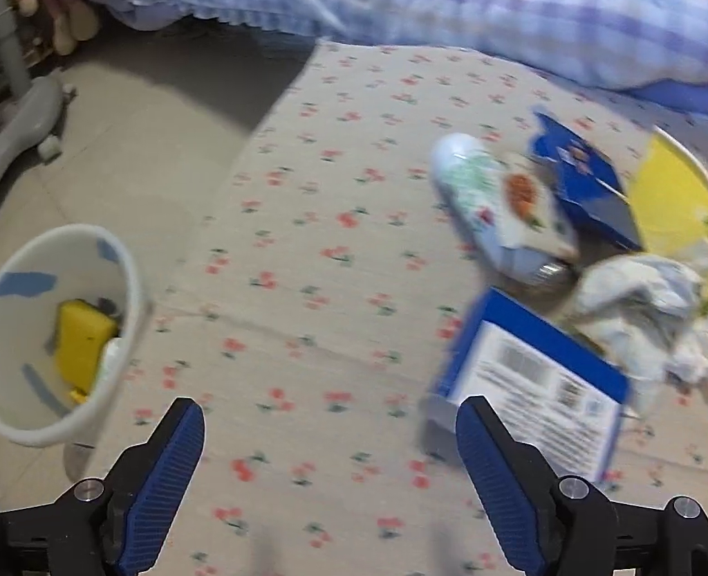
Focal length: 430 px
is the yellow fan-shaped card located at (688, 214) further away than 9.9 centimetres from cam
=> Yes
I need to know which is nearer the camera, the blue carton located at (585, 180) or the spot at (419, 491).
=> spot at (419, 491)
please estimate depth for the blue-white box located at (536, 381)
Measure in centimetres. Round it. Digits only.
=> 16
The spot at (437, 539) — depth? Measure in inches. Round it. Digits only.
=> 7
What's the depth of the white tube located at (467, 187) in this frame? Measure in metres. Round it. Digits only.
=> 0.24
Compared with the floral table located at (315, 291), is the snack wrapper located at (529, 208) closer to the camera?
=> Yes
